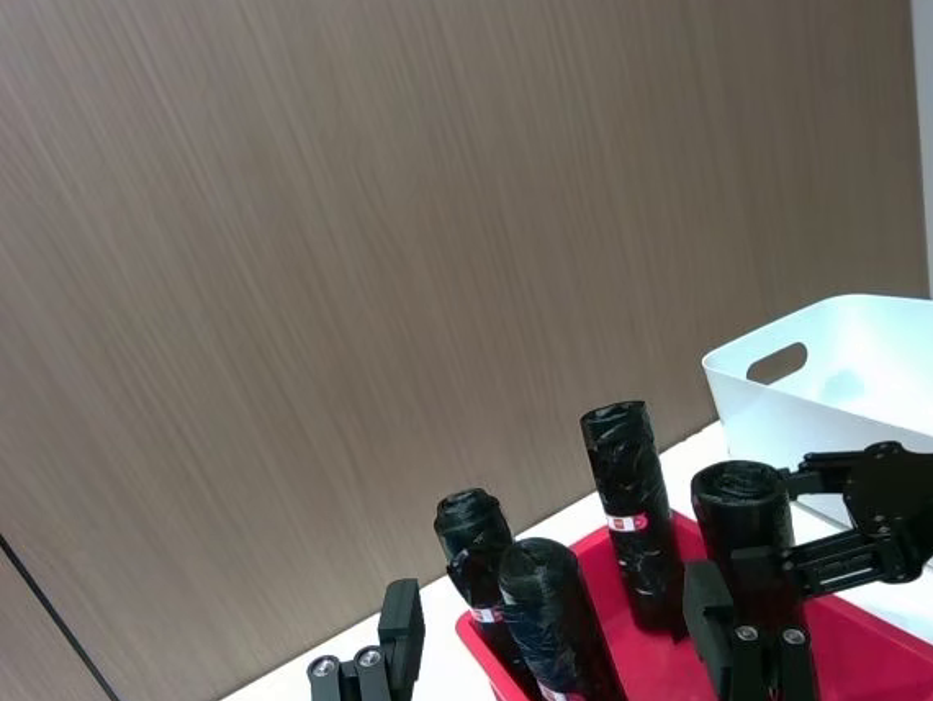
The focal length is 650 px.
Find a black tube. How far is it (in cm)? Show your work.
Pixel: (550, 616)
Edges: (523, 649), (597, 623)
Apparent size = sqrt((597 - 523)^2 + (649 - 623)^2) = 78 px
Real size: about 3.8 cm
Depth = focal length * real size / apparent size = 650 * 3.8 / 78 = 31.7 cm
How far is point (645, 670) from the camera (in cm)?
42.6
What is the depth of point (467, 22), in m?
0.525
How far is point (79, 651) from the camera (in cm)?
48.1
